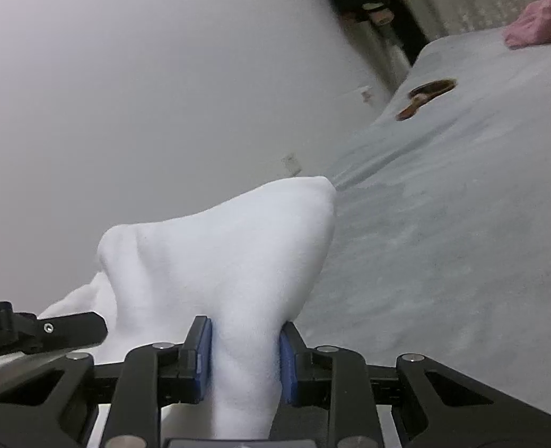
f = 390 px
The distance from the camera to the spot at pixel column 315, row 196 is 18.0 cm.
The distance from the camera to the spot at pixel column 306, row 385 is 9.1 cm.
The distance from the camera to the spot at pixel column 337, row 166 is 69.4 cm.
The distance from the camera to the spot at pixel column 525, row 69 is 69.0 cm.
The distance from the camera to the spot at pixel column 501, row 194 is 38.4 cm.
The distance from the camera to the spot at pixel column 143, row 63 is 118.5 cm.
